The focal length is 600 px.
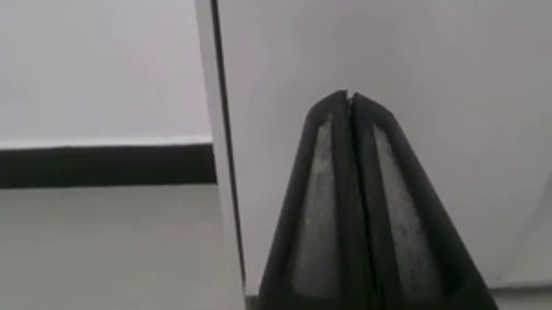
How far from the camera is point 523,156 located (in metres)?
0.401

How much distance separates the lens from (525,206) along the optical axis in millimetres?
437

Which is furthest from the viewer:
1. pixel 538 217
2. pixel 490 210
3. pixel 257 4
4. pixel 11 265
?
pixel 11 265

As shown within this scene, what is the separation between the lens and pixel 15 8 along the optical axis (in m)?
0.615

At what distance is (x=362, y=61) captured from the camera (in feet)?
1.110

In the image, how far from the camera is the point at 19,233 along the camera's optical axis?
74.0 cm

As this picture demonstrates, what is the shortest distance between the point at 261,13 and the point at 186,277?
1.450 feet

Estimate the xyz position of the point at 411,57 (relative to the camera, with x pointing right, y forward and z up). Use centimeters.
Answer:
(7.8, 33.9, 5.6)

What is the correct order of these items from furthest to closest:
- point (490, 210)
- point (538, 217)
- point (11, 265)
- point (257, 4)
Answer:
1. point (11, 265)
2. point (538, 217)
3. point (490, 210)
4. point (257, 4)

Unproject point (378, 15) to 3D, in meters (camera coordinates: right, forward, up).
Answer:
(0.055, 0.318, 0.075)

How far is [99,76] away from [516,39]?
47.5 centimetres

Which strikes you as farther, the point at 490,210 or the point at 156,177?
the point at 156,177

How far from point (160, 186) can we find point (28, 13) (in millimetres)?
263

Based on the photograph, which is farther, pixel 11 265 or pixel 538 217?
pixel 11 265

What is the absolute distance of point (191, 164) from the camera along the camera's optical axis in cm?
75.3

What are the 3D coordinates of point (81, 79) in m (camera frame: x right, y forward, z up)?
(-0.215, 0.678, 0.084)

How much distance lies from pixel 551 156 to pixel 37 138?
0.578 m

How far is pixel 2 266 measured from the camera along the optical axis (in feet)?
2.325

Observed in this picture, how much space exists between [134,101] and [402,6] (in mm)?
447

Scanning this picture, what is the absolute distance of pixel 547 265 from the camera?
53.2cm

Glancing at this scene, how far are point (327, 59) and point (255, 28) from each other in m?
0.045

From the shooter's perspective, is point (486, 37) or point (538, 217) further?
point (538, 217)

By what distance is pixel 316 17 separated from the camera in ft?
1.041
